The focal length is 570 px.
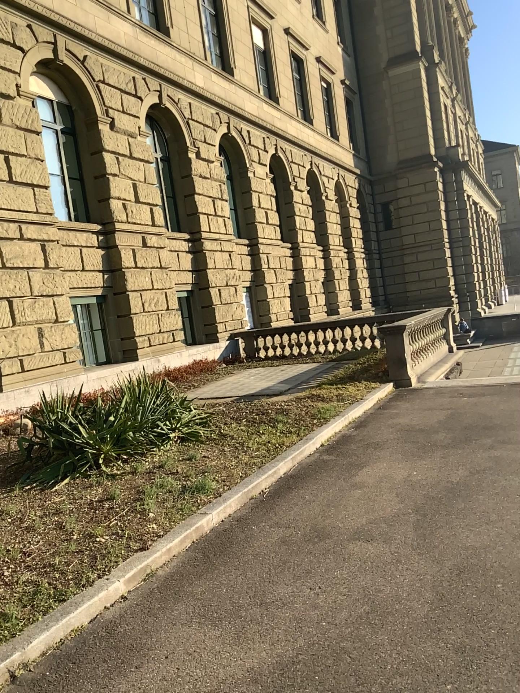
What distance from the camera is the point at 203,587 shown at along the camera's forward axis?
332 cm

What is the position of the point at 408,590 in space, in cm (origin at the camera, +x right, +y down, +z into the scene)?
(79, 132, 301)

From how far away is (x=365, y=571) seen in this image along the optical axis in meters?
3.29

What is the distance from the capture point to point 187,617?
9.87 ft

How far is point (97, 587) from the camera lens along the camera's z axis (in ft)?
11.1

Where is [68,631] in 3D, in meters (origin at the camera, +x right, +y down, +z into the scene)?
(-0.99, 1.51, 2.97)

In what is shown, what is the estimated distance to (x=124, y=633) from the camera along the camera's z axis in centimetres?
291

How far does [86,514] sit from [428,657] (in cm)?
282

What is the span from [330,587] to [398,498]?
1.41 m

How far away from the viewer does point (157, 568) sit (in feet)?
11.8

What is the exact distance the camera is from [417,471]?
4.91m

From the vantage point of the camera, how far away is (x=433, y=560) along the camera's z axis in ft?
10.9

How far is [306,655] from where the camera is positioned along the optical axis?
8.39 ft

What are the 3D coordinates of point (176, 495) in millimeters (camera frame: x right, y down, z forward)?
(-679, 1284, 4711)
